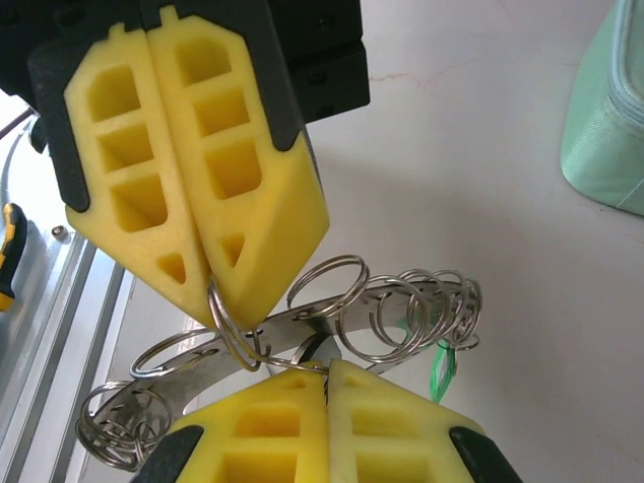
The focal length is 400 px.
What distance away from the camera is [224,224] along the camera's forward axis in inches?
3.02

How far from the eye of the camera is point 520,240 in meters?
0.313

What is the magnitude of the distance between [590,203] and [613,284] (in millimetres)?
72

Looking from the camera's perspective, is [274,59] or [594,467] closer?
[274,59]

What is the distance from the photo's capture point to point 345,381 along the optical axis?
0.267ft

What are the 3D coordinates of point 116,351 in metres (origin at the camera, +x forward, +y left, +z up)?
(0.285, 0.148, -0.079)

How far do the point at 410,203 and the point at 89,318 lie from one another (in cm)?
26.8

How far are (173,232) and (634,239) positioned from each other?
1.176ft

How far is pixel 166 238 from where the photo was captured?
0.253 ft

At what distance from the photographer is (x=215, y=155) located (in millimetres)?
78

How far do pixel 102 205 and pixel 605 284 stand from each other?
13.16 inches

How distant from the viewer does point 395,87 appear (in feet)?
1.328

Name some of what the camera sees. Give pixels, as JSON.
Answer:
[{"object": "green tag", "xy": [440, 367]}, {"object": "keyring", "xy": [404, 291]}]

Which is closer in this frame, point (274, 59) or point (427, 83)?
point (274, 59)

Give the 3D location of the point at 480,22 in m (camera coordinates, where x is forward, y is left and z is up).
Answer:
(0.451, -0.181, 0.250)

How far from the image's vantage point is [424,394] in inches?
10.24

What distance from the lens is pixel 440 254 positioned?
31.1cm

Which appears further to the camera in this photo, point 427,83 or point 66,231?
point 427,83
